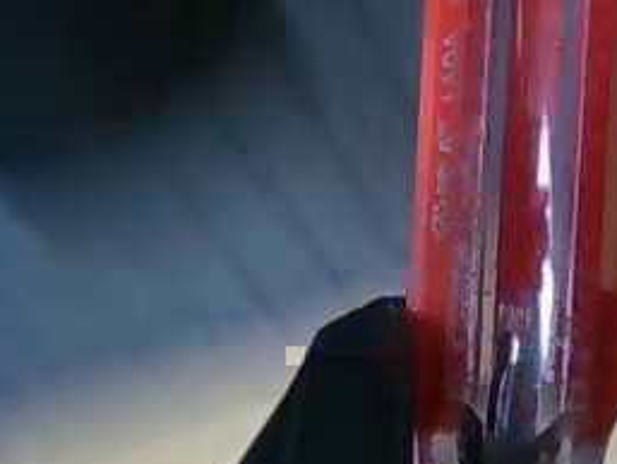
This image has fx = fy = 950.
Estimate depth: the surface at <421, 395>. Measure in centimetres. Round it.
Estimated at 9 cm.
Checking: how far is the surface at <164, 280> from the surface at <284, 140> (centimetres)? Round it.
roughly 7 cm
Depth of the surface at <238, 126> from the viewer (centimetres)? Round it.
It's roughly 26 cm from the lens.
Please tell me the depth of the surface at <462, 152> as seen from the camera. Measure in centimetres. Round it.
The depth is 9 cm.
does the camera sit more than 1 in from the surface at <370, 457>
Yes.
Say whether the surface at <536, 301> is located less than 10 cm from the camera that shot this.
Yes.
